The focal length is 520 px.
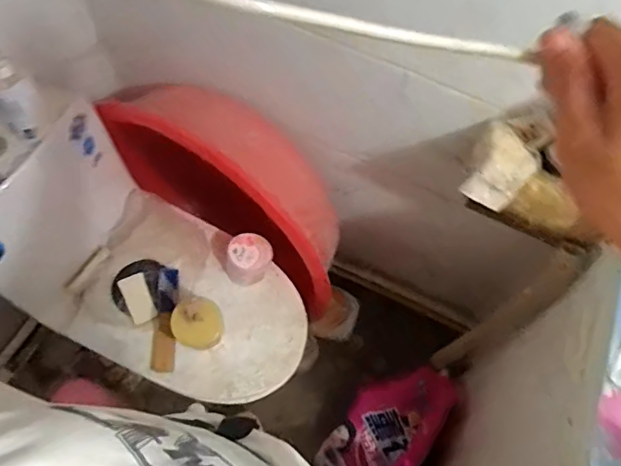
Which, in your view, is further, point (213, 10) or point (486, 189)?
point (213, 10)

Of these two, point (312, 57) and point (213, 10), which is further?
point (213, 10)

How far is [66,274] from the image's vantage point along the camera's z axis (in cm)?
112.8

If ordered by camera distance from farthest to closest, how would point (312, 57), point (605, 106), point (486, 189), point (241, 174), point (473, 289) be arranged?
1. point (473, 289)
2. point (241, 174)
3. point (312, 57)
4. point (486, 189)
5. point (605, 106)

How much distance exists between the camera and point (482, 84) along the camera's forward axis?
2.987 feet

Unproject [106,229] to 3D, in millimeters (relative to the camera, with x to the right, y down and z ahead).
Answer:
(-457, -8, 1175)

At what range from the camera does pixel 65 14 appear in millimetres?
1203

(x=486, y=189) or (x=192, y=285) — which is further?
(x=192, y=285)

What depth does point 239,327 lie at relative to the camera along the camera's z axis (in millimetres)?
1118

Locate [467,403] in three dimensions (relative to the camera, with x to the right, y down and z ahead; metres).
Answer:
(0.363, 0.394, 1.219)

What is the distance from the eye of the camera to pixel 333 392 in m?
1.570

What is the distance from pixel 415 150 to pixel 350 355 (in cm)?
76.6

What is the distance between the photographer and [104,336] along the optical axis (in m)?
1.103

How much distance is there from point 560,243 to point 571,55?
0.684 metres

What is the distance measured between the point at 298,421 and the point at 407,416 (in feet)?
1.216

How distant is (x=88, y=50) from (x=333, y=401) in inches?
45.07

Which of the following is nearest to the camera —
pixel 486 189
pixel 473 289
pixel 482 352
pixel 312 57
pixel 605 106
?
pixel 605 106

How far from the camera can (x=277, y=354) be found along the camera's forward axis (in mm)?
1120

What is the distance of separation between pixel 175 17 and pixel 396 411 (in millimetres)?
1078

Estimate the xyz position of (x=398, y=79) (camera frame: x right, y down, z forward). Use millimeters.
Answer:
(159, -277, 936)

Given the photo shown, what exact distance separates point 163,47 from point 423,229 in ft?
2.711

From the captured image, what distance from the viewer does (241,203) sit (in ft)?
4.124

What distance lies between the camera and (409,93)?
955mm
